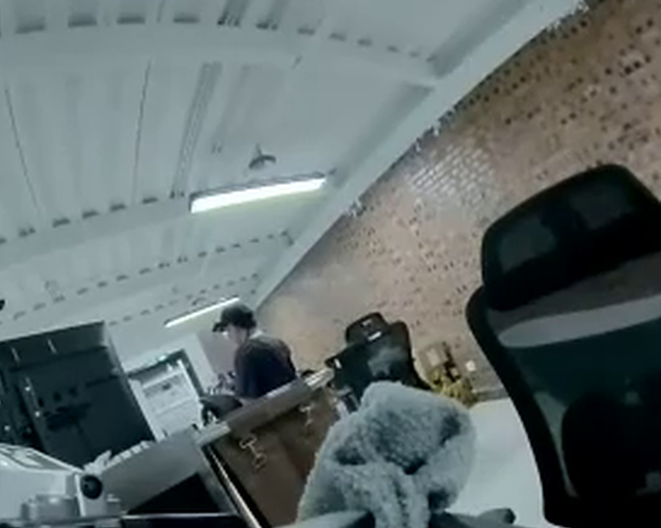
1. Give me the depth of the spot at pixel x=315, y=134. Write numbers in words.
three hundred twenty-two centimetres
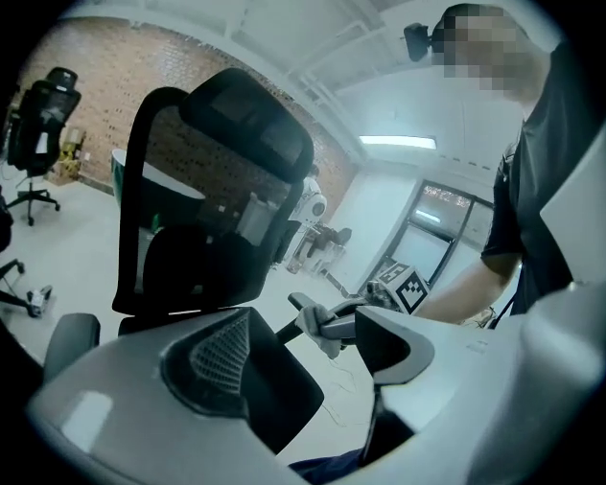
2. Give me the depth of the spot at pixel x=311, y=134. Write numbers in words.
two hundred seventeen centimetres
